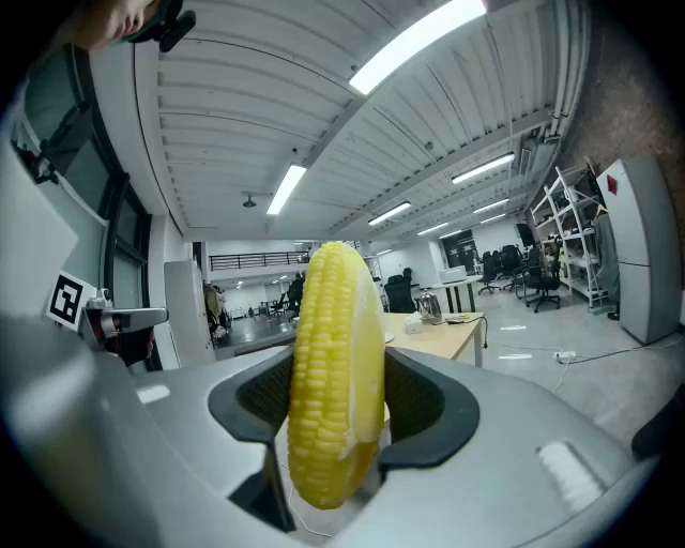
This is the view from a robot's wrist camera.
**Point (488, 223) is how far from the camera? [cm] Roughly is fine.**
413 cm

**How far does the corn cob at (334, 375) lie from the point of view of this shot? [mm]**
63 mm

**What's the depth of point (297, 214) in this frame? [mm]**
3414 mm

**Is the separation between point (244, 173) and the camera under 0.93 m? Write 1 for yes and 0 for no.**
0

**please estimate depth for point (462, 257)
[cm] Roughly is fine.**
483 cm

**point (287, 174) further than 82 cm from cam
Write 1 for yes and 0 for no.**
1

